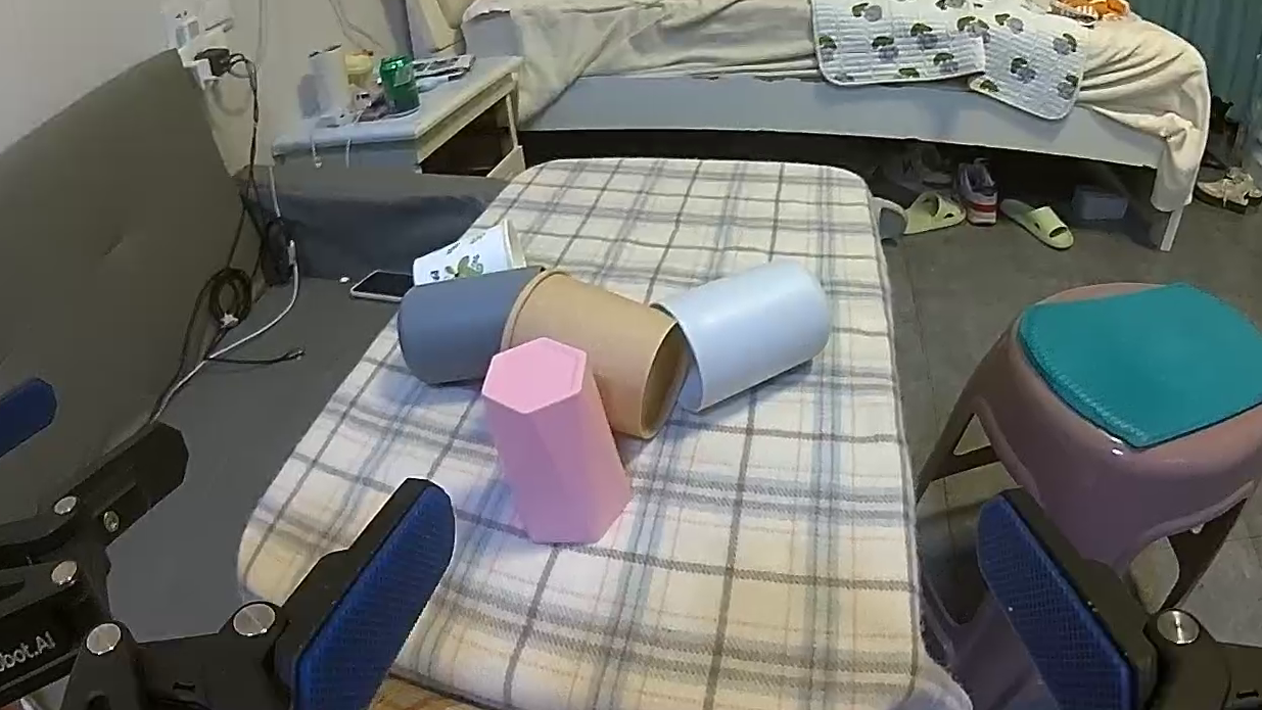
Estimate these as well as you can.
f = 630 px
**Question:** If I tell a helper to swap the white cup at (755, 335) with the grey cup at (454, 330), in which direction would they carry the white cup at (755, 335) across the image, right or left?
**Answer:** left

**Question:** Would a gripper moving from the grey cup at (454, 330) to the white cup at (755, 335) need to go leftward in the frame?
**Answer:** no

**Question:** If a gradient fades the image to black at its bottom edge, which of the grey cup at (454, 330) or the pink hexagonal cup at (556, 442) would be dimmed more?
**Answer:** the pink hexagonal cup

**Question:** Reading the image from its top edge downward, does the pink hexagonal cup at (556, 442) come after the white cup at (755, 335)?
**Answer:** yes

